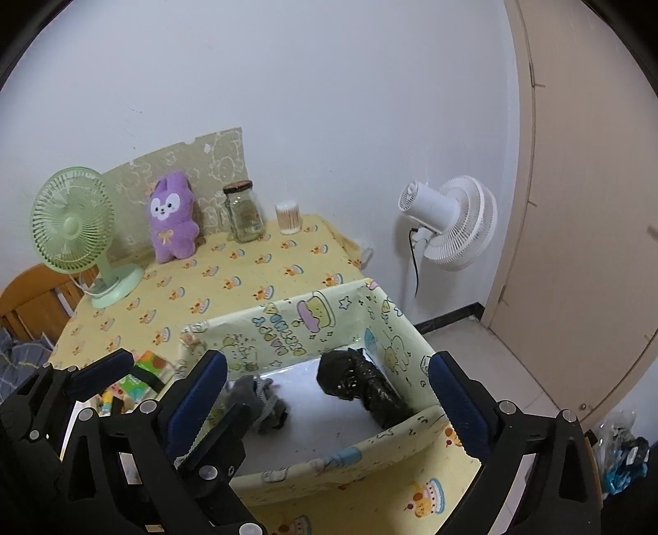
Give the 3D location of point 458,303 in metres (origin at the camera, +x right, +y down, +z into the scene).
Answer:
(0.666, 0.108, 1.165)

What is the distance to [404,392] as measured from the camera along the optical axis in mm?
207

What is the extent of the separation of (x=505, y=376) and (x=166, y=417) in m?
1.328

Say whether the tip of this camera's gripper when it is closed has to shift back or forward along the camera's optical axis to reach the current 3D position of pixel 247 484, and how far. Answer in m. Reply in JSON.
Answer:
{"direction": "back", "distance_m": 0.028}

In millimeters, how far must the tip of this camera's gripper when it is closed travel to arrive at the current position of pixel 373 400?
106

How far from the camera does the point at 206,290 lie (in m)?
0.434

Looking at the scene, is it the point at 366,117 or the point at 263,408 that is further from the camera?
the point at 366,117

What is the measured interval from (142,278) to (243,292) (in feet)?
1.040

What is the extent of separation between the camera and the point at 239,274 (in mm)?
469

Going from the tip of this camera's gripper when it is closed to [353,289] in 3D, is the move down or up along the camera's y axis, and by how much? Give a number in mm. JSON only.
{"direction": "up", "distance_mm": 29}

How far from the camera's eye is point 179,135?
48.9 centimetres

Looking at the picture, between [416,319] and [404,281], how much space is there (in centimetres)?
26.9

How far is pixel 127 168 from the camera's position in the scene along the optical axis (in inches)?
18.73

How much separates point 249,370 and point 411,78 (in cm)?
83.8

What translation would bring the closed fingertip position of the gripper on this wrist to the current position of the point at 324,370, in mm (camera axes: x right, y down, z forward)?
(-3, 49, 107)

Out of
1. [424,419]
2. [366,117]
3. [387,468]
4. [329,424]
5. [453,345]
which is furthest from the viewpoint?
[453,345]

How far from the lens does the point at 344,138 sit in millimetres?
620

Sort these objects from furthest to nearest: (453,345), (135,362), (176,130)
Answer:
(453,345), (176,130), (135,362)

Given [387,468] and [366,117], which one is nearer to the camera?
[387,468]

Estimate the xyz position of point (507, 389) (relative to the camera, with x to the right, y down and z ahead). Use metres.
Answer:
(0.835, 0.499, 0.878)

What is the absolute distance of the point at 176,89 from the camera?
413 mm

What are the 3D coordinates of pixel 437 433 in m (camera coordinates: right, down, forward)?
(0.088, 0.120, 0.161)

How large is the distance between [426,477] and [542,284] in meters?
1.043

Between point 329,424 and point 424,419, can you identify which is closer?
point 424,419

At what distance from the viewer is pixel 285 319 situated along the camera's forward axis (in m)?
0.239

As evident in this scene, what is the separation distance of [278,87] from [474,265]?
1067 millimetres

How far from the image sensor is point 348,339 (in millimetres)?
275
